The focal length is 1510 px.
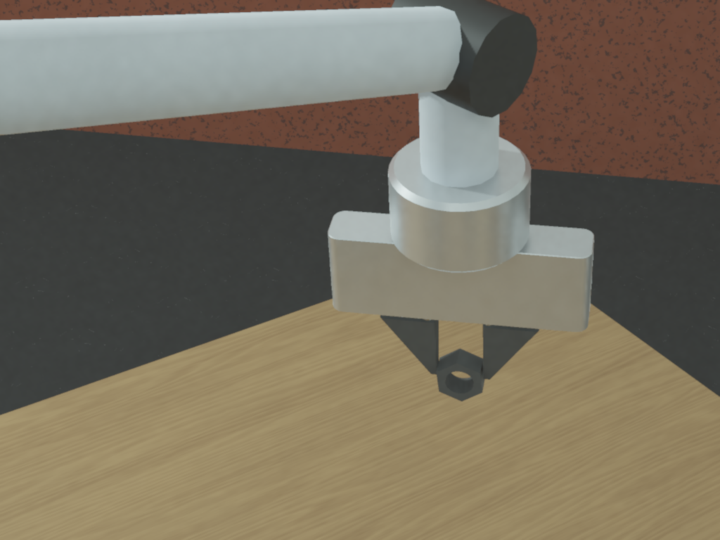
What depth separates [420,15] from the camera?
0.703 m

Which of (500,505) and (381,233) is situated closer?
(381,233)

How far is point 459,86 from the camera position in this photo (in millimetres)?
721

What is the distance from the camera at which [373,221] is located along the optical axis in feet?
2.722

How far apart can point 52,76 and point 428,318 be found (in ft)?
1.155

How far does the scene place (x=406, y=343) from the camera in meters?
0.865

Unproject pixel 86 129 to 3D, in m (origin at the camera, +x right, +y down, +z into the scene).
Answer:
(-0.549, -0.283, 3.037)

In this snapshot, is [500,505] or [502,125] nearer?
[500,505]

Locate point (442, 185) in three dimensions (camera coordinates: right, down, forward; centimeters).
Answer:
(4.2, -4.3, 77.6)

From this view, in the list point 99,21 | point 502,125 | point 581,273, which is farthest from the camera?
point 502,125

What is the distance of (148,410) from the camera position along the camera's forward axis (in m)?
1.231

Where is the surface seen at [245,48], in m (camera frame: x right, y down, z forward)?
(-0.046, -0.089, 0.608)

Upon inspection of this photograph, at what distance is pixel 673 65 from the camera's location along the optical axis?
282.6 centimetres

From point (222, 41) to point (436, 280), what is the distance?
26.1 cm

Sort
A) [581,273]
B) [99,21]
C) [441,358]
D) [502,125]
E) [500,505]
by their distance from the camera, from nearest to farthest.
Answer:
[99,21]
[581,273]
[441,358]
[500,505]
[502,125]

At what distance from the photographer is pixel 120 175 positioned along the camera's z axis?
289.6 cm

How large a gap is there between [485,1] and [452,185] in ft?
0.321

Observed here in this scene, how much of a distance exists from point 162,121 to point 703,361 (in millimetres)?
1188

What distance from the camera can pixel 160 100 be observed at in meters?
0.580

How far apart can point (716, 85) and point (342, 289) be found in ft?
7.023

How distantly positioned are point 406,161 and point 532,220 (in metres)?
2.037

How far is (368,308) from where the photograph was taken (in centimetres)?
84.4
